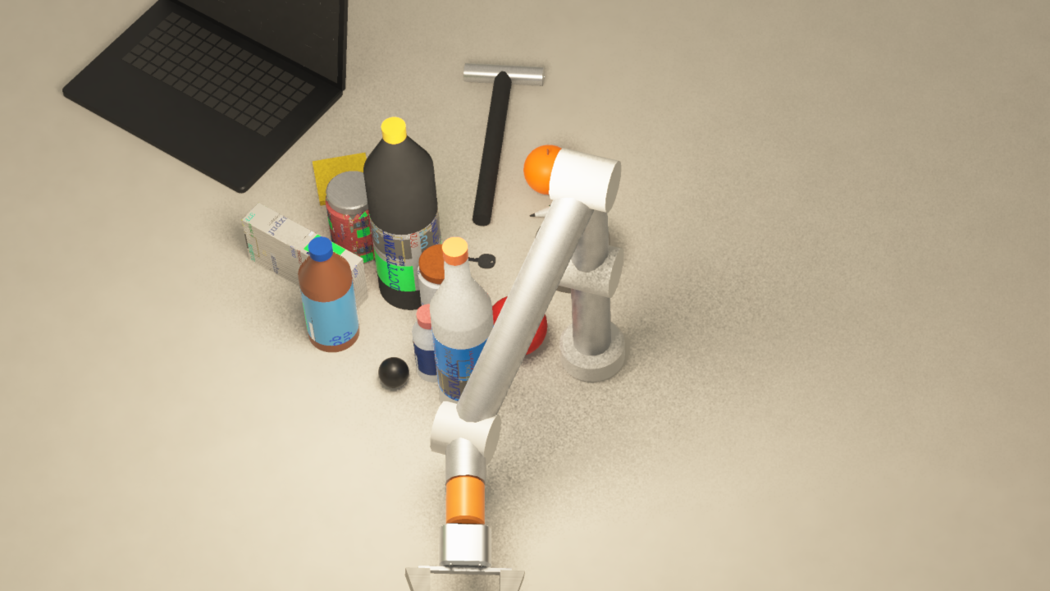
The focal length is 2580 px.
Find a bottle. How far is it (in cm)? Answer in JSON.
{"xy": [328, 298], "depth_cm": 324.2}
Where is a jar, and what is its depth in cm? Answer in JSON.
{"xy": [349, 214], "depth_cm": 333.7}
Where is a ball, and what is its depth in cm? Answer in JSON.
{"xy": [393, 372], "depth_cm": 326.2}
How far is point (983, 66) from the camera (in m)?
3.59
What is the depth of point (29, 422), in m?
3.28
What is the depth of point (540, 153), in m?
3.44
